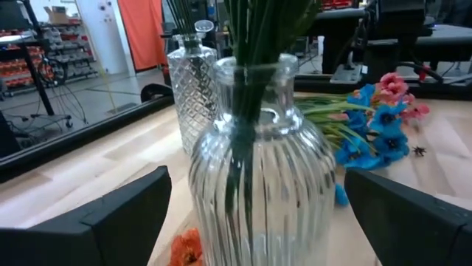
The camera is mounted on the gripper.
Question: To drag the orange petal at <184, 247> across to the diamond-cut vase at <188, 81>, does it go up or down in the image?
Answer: up

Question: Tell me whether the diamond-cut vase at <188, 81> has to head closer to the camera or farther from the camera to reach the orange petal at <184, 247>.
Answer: closer

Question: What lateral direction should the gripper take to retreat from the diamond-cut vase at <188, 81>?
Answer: right

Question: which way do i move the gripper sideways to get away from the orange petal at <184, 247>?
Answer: right

